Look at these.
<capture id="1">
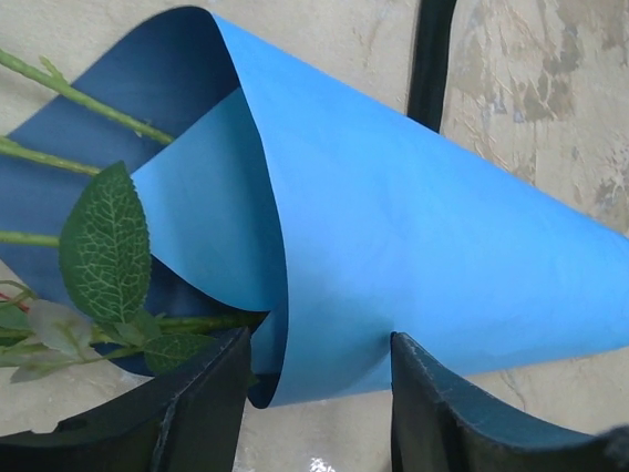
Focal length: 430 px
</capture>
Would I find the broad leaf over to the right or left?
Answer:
Left
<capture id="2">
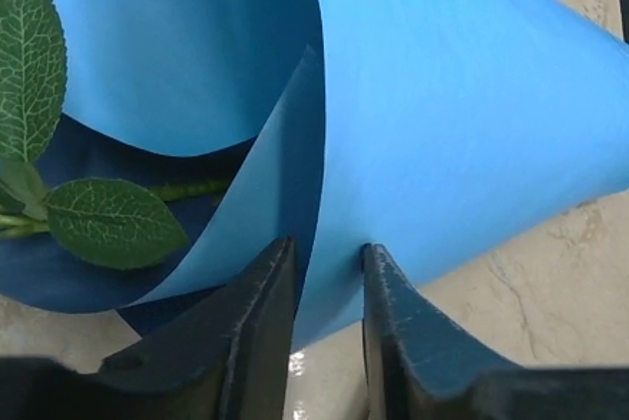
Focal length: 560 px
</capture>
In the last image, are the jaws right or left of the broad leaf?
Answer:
Right
